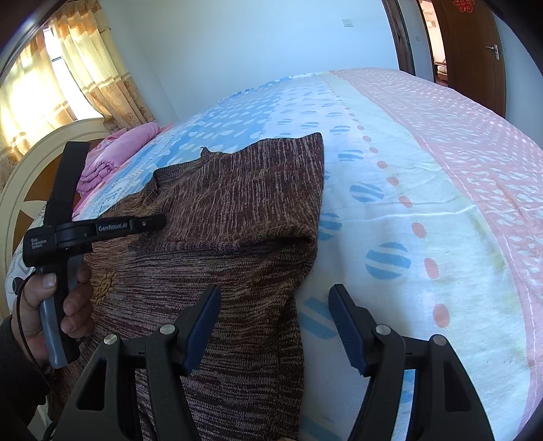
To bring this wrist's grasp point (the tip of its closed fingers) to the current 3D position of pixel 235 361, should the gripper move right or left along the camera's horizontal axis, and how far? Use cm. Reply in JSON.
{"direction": "left", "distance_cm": 2.3}

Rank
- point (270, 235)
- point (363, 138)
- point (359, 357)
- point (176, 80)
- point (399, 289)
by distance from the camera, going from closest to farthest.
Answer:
point (359, 357) → point (399, 289) → point (270, 235) → point (363, 138) → point (176, 80)

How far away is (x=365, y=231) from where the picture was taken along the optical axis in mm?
140

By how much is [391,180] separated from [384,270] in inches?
3.82

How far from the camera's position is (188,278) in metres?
0.156

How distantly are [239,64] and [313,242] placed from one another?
2227 mm

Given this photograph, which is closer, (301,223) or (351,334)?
(351,334)

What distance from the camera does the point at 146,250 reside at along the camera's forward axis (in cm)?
20.6

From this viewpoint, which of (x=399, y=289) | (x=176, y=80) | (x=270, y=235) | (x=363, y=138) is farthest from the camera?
(x=176, y=80)

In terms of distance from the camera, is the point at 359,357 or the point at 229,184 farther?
the point at 229,184

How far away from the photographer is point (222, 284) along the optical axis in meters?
0.142

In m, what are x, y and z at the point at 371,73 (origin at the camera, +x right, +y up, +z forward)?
(0.410, 0.671, 0.606)

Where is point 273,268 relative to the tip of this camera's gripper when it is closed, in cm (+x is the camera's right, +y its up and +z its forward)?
(-0.1, 1.4, 0.5)

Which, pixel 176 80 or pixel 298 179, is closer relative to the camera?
pixel 298 179

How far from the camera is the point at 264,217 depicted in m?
0.158

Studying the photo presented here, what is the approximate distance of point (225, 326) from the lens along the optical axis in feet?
0.387

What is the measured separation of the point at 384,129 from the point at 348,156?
0.305 ft

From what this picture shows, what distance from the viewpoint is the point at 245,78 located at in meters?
1.654

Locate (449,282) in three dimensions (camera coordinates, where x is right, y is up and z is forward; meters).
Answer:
(0.107, -0.030, 0.090)

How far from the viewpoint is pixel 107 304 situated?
0.561 ft

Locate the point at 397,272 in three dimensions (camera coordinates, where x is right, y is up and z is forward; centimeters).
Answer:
(7.6, -2.4, 11.0)

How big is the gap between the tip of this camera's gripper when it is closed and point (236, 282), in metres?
0.029

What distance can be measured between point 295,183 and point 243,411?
0.178 meters

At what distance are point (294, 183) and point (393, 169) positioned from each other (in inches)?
3.98

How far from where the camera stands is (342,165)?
20.4 cm

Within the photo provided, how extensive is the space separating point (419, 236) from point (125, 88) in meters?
2.115

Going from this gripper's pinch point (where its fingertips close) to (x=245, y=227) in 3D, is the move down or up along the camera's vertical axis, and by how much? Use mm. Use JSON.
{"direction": "up", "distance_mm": 41}
